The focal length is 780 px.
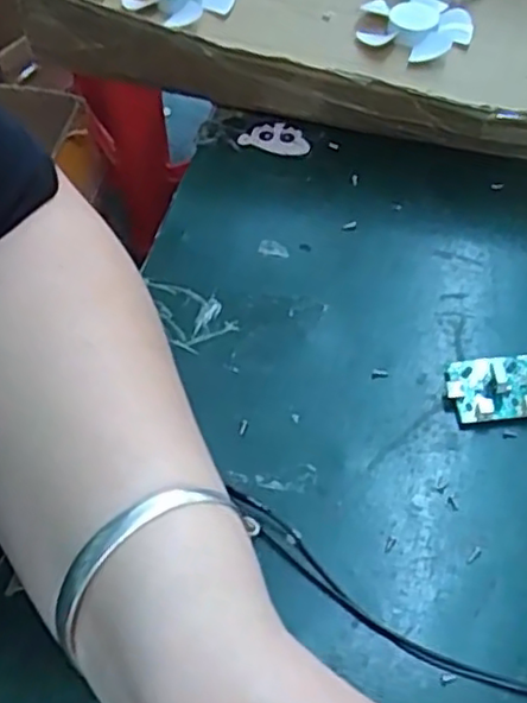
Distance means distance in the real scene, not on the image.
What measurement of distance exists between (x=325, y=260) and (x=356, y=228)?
28mm

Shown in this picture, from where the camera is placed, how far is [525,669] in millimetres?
266

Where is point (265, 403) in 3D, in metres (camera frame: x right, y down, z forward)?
(0.001, 0.022, 0.334)

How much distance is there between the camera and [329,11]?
1.627 feet

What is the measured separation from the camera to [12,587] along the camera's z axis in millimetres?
292

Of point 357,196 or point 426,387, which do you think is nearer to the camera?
point 426,387

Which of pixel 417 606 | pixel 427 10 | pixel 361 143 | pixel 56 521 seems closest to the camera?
pixel 56 521

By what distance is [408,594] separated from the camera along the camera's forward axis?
28.5 cm

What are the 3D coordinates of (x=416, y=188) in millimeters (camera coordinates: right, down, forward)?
(82, -88, 412)

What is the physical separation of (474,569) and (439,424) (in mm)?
63

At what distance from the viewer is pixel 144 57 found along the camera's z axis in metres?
0.43

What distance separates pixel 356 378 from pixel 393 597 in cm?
9.6

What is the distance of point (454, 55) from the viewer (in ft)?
1.58

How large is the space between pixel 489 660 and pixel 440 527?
50 millimetres

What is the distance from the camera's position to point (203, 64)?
420 mm

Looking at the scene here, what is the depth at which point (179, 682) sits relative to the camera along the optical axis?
17.7cm

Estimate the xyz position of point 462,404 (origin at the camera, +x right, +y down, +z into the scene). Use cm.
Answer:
(8.5, 2.2, 32.7)

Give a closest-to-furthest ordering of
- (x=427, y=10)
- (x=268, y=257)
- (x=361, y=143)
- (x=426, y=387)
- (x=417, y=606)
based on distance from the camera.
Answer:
(x=417, y=606) → (x=426, y=387) → (x=268, y=257) → (x=361, y=143) → (x=427, y=10)

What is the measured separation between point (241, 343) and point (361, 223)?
96 millimetres

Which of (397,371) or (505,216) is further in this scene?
(505,216)

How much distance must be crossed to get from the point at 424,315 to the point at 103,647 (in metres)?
0.21

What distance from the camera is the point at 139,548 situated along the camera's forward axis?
0.20m
